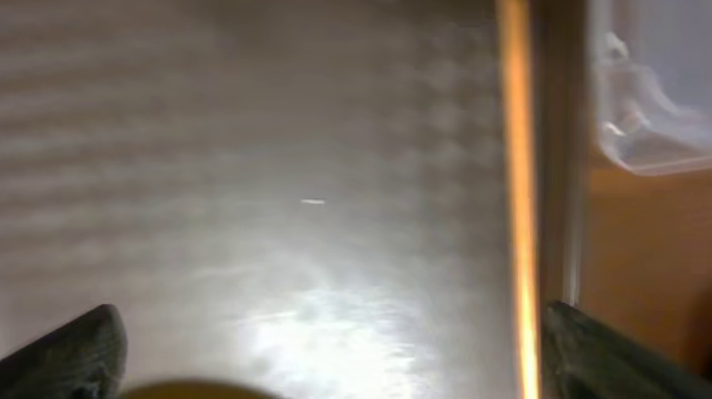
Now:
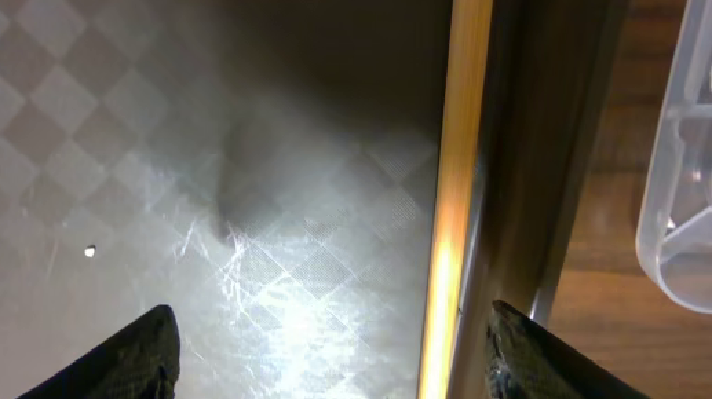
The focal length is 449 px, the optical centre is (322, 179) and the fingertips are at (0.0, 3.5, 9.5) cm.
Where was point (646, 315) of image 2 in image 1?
[626, 191]
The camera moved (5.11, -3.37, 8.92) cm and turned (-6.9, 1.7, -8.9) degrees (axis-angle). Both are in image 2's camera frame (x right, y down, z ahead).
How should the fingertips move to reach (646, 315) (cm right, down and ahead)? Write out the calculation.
Match in image 1: (626, 191)
Lens distortion: small
Without the rotation = (626, 191) rotated by (6.9, -1.7, 8.9) degrees = (605, 182)
Parallax in y = 182 - 315 = -133 px
Pixels from centre = 182 - 179 = 3 px
Depth = (focal length × move down - pixels from centre × move ahead) / parallax = (449 × (-3.37) - 3 × 8.92) / (-133) = (-1513.13 - 26.76) / (-133) = -1539.89 / (-133) = 11.6 cm
Right of the camera ≈ 8.5 cm
Down from the camera ≈ 3.6 cm
From the fingertips = (right, down, depth) - fingertips = (8.5, 3.6, 11.6) - (0.0, 3.5, 9.5) = (8.5, 0.1, 2.1) cm
Would closing now pinch that exact spot? no
